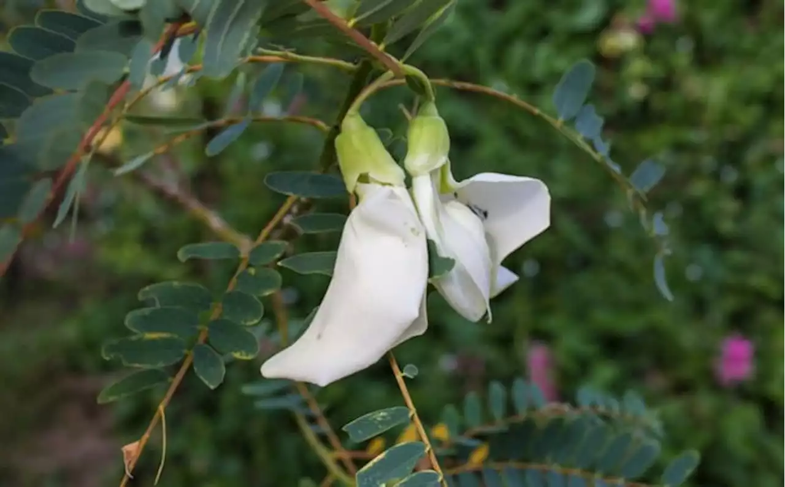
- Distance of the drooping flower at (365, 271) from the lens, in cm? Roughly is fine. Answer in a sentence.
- It's 36 centimetres away.
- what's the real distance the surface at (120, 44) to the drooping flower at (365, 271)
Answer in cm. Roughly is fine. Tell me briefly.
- About 10 centimetres, straight-line.
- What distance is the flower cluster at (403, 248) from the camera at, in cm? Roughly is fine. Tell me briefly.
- Around 36 centimetres.
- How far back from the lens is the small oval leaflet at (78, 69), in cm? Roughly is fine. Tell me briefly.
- Depth: 36 centimetres.
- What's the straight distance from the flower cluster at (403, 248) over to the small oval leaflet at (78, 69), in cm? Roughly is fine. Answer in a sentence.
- I'd say 11 centimetres.
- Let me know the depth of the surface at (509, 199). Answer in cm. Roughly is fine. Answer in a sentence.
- The depth is 40 centimetres.
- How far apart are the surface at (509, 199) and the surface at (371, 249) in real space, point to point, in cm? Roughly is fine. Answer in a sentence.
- The distance is about 6 centimetres.
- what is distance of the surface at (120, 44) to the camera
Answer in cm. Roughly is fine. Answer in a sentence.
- It's 37 centimetres away.
